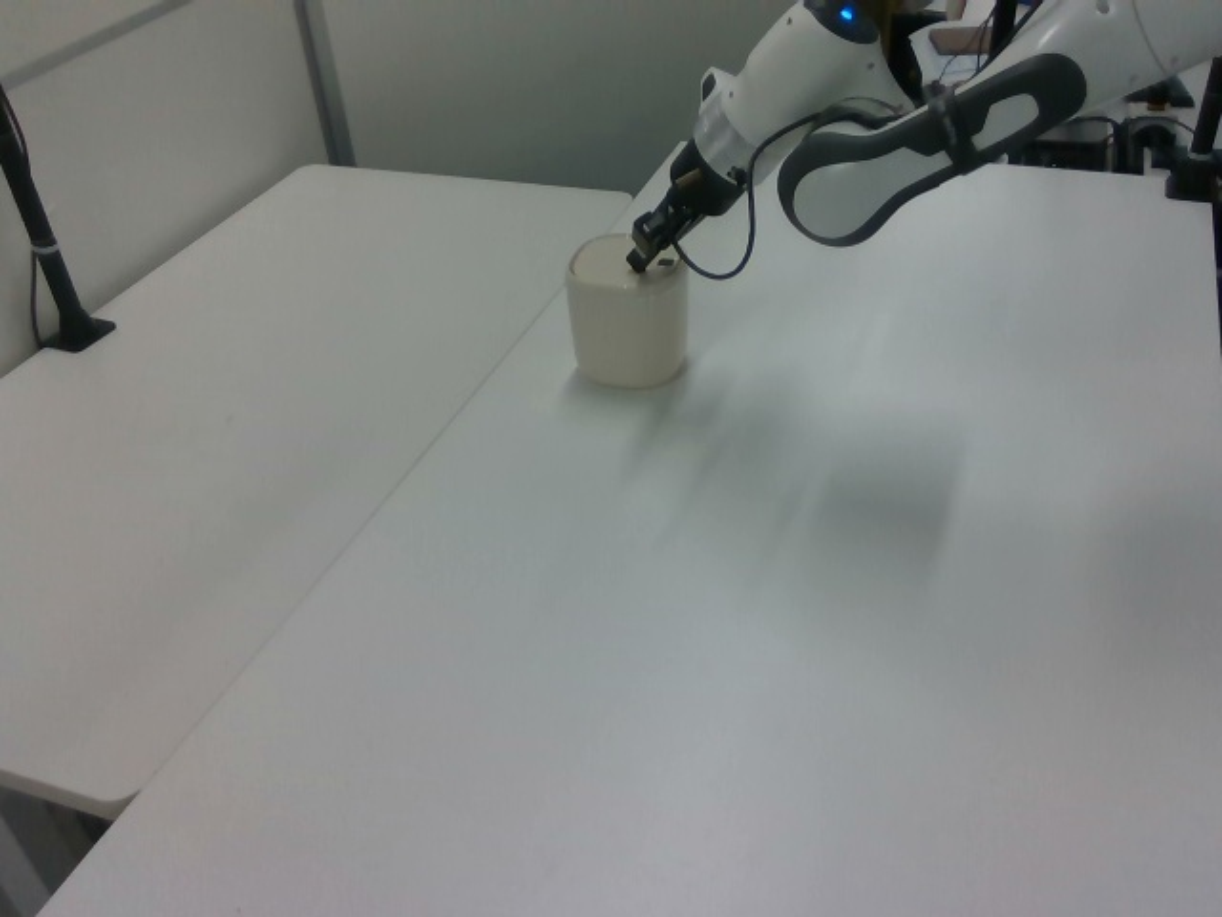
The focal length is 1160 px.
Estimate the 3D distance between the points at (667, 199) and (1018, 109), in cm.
36.5
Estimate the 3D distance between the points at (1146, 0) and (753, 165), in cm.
35.5
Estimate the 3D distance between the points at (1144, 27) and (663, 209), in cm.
46.0
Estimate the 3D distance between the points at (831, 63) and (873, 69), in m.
0.041
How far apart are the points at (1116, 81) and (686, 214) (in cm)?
42.4
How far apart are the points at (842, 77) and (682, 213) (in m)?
0.219
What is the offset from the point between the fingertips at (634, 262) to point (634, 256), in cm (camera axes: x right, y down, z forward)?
0.0, -0.2, -2.2
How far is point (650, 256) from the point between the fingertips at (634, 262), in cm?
3.1
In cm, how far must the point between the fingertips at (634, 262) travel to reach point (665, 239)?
6.9
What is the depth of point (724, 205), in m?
1.149
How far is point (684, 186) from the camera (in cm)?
113.9
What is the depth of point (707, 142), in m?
1.096
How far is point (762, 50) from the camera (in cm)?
103.0
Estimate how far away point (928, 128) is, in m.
0.931
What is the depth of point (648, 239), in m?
1.164
